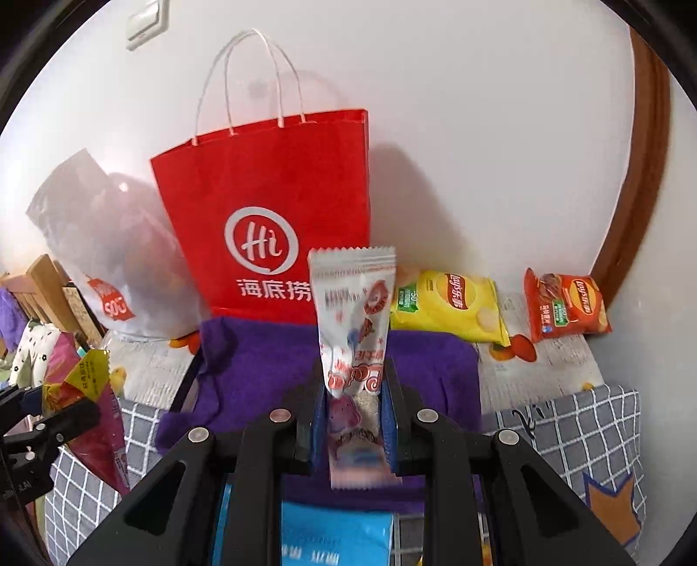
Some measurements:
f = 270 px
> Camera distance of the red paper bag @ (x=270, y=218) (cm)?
Estimated at 23.8 cm.
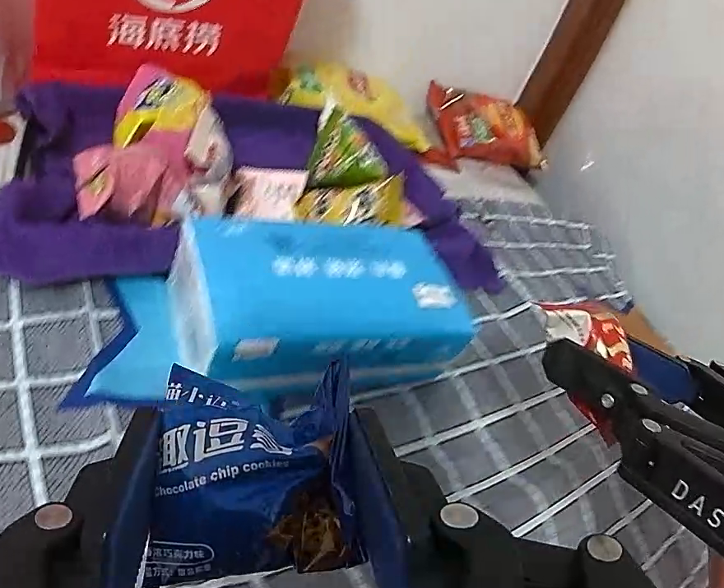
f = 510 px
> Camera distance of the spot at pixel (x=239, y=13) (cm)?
Estimated at 37.1 cm.
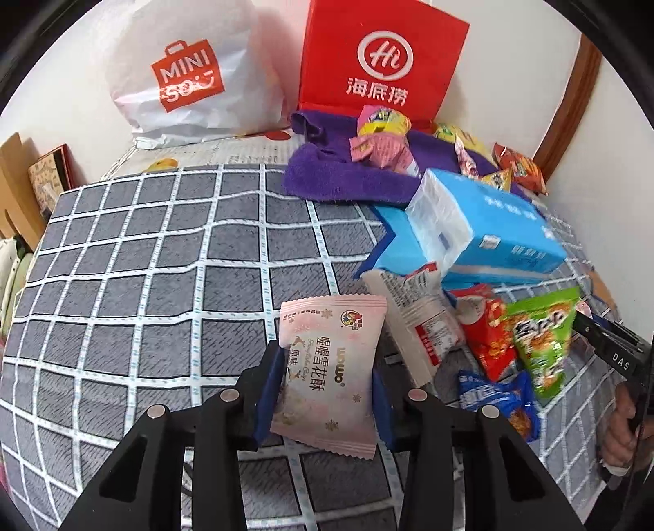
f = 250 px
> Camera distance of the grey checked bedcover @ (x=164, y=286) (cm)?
Estimated at 13.9 cm.
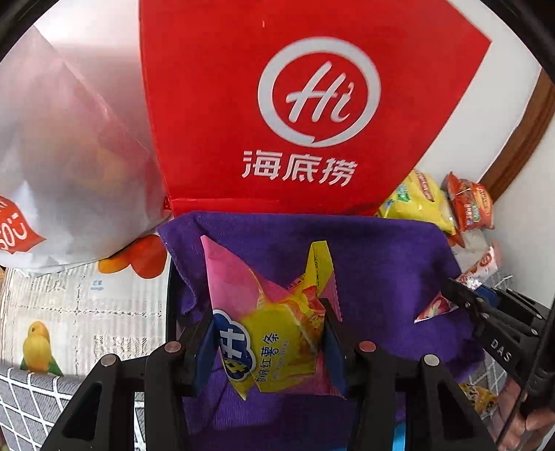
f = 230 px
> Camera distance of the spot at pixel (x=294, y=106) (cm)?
Estimated at 13.2 cm.
